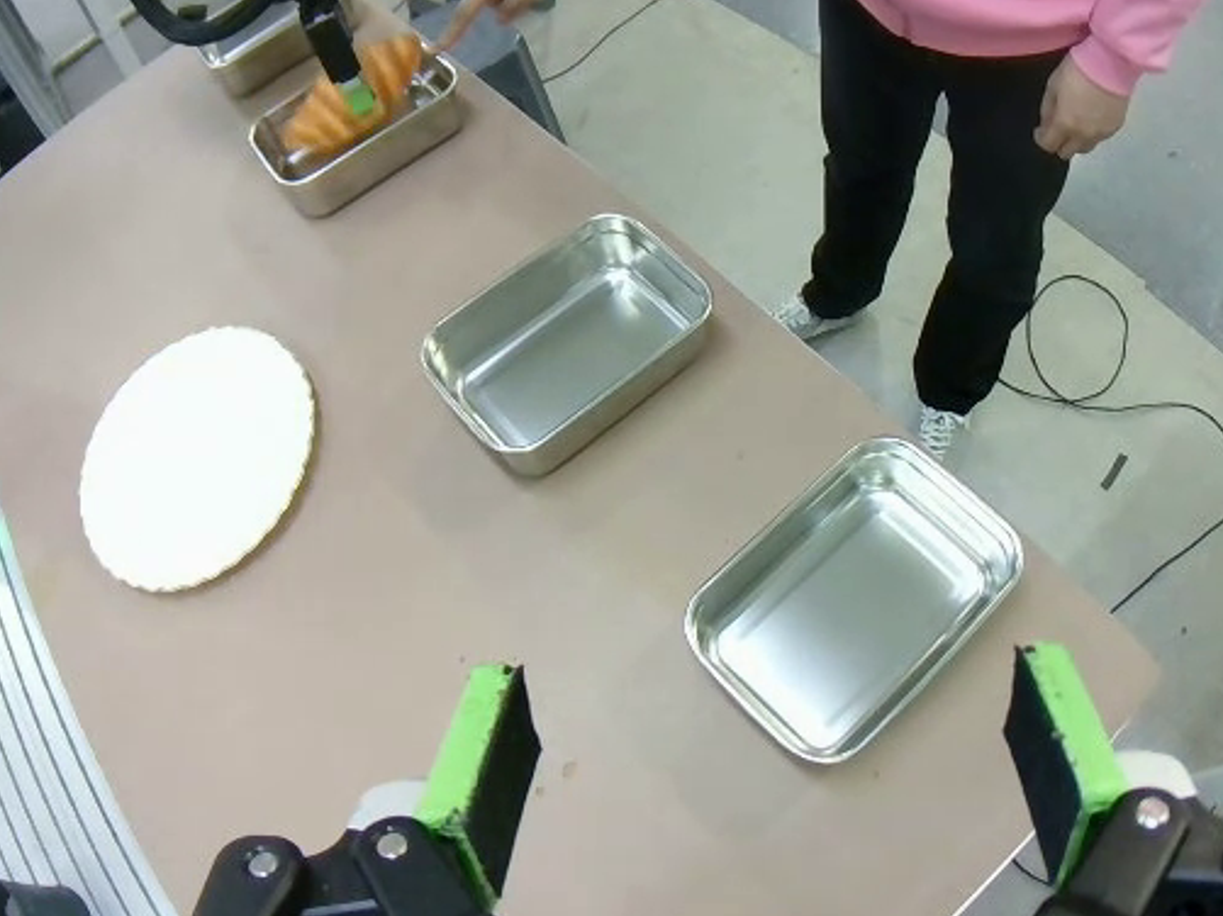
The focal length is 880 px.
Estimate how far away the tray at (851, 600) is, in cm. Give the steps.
Real span ~ 13.2 cm
Edge pixels: (778, 519), (933, 674)
Span in pixels = sqrt((933 - 778)**2 + (674 - 519)**2) = 219 px
Depth = focal length * real span / span in pixels = 880 * 13.2 / 219 = 53.0 cm
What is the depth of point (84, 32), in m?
2.49
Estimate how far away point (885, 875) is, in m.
0.47
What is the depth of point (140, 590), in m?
0.55
